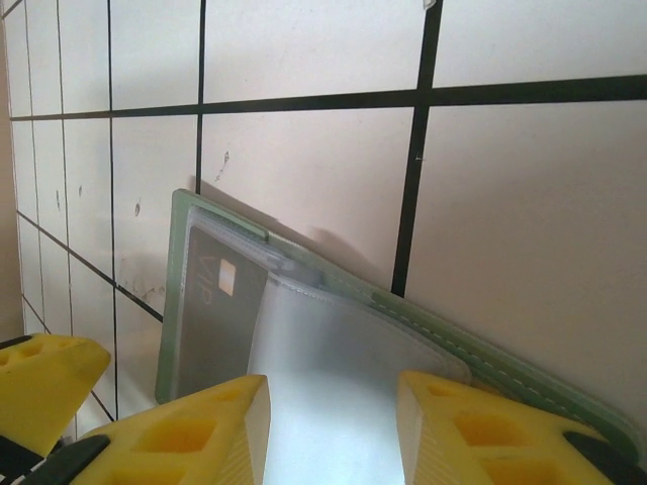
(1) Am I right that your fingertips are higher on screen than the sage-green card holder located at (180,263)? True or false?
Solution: False.
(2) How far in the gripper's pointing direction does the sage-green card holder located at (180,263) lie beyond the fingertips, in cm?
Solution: 7.5
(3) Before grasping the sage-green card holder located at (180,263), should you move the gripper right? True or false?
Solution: False.
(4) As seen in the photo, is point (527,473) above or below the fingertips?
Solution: Below.
